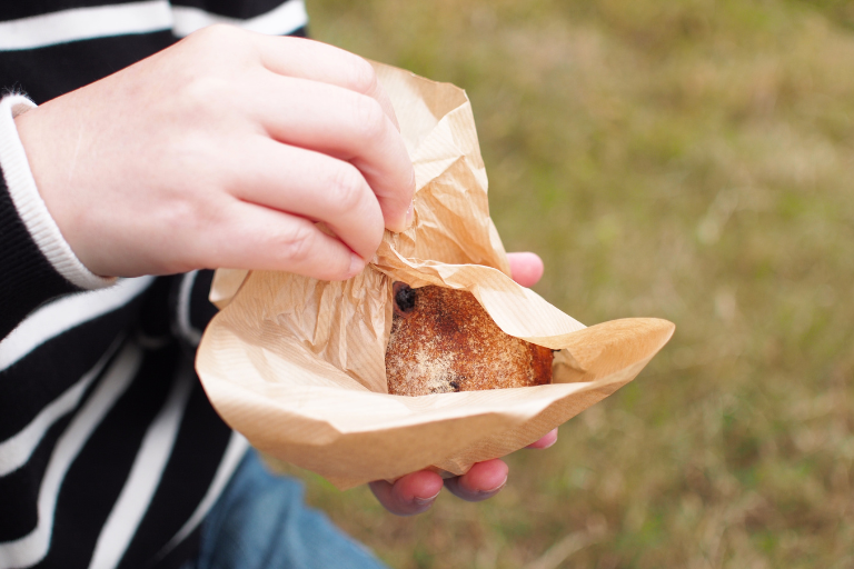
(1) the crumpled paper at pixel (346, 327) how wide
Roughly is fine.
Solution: about 14 cm
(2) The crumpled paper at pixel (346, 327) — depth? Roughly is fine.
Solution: about 27 cm
